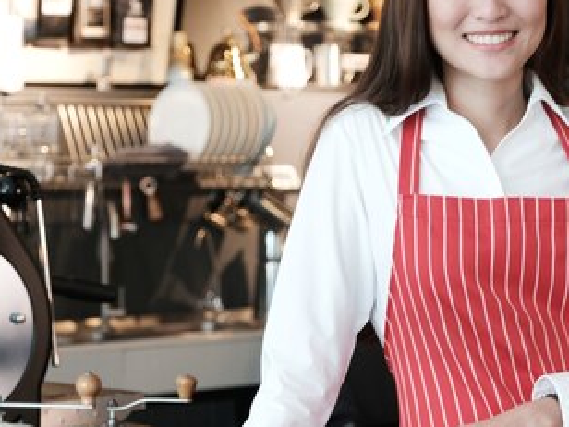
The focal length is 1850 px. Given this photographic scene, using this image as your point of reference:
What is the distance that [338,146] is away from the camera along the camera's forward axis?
2155 millimetres

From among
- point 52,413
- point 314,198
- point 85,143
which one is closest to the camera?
point 314,198

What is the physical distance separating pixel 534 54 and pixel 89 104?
3.66 m

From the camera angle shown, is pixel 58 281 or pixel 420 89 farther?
pixel 58 281

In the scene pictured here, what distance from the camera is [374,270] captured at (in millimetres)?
2147

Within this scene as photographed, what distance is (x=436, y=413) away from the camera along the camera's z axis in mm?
2083

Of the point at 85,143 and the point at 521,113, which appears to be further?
the point at 85,143

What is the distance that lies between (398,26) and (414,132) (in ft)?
0.41

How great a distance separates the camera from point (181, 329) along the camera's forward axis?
5.70 meters

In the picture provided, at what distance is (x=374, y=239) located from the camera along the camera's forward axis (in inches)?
83.8

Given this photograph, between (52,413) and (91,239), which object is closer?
(52,413)

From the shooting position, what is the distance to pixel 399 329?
212cm

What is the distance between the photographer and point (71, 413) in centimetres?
282

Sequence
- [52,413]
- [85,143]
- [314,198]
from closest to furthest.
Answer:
[314,198]
[52,413]
[85,143]

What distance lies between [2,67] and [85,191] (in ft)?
1.80

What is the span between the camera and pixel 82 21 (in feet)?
19.1

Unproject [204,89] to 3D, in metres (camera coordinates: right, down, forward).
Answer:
(-0.25, -0.38, 5.74)

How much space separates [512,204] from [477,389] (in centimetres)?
21

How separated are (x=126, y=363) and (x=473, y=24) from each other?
3284 millimetres

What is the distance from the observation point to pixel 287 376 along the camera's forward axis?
6.82 feet

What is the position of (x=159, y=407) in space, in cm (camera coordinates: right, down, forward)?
(-34, 53, 503)

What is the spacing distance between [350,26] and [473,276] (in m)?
4.26

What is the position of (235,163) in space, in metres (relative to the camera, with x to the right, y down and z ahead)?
(-0.15, -0.16, 5.86)
